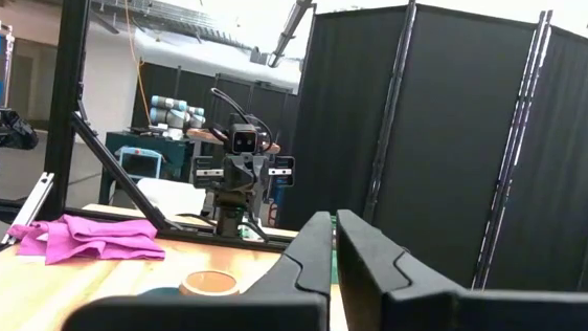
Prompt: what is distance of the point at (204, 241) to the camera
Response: 74.8 cm.

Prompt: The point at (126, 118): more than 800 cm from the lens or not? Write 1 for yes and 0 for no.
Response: 0

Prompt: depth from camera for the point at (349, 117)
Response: 144.1 cm.

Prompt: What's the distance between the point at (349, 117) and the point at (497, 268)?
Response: 88.7 cm.

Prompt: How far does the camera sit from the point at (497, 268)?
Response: 140.2 cm.

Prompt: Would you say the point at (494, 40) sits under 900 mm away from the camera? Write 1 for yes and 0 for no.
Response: 0

